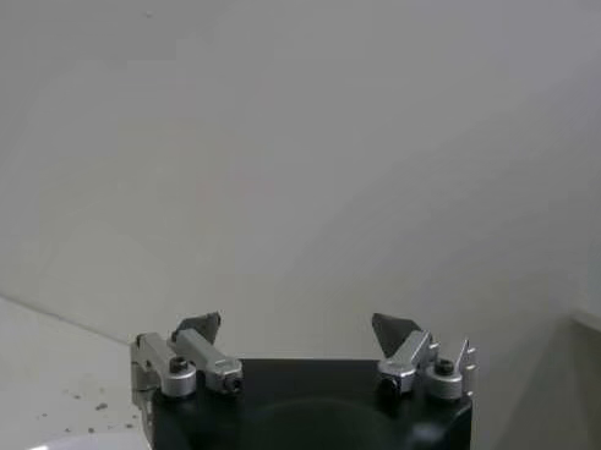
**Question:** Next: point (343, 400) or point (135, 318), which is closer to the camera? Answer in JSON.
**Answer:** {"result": "point (343, 400)"}

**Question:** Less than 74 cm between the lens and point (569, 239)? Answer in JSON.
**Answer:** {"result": true}

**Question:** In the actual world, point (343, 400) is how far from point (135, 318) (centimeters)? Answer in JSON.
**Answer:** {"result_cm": 52}

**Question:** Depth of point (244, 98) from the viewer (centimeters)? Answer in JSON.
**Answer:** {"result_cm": 55}

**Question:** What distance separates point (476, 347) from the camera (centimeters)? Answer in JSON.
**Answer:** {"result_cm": 58}

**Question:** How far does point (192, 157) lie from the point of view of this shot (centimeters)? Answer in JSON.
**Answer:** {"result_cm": 56}

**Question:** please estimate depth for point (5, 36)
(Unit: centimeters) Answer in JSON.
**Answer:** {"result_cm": 55}

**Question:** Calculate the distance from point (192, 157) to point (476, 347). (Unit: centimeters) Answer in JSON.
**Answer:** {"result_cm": 49}

